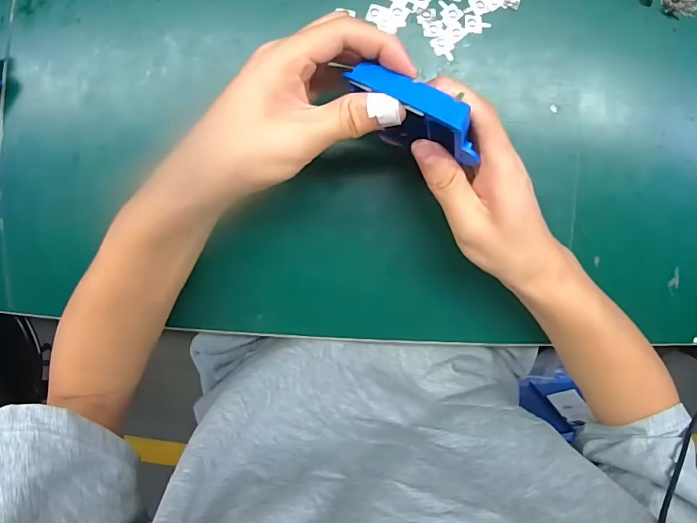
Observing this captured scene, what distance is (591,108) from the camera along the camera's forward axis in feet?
1.051

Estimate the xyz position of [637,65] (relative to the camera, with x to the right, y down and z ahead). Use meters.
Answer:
(0.241, -0.169, 0.316)

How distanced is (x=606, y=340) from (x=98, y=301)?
0.346m

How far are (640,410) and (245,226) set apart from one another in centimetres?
34.5

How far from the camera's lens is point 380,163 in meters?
0.335

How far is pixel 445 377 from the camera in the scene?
1.522ft

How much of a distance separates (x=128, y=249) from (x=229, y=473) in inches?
6.08

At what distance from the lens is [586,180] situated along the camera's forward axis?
0.330m

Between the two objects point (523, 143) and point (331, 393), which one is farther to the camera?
point (331, 393)

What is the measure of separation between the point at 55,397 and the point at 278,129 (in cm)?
26.9

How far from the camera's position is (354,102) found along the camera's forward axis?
0.756ft

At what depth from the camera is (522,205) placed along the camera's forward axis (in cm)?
25.2

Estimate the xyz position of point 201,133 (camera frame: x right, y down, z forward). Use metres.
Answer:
(-0.077, -0.068, 0.232)

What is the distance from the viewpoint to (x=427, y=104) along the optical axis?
0.221 metres

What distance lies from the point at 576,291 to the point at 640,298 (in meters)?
0.122

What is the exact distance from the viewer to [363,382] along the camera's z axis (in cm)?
42.4

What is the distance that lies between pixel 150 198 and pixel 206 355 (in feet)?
1.009

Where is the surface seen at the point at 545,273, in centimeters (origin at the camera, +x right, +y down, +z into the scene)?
(12.2, 0.7, 27.3)

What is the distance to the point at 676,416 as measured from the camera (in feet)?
0.998
